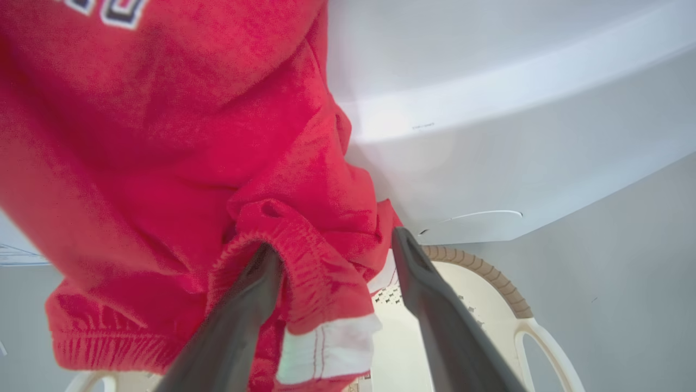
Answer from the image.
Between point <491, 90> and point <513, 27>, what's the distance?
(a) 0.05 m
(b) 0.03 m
b
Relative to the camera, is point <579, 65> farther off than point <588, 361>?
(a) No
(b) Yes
a
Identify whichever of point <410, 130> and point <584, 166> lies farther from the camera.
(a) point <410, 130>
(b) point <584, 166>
b
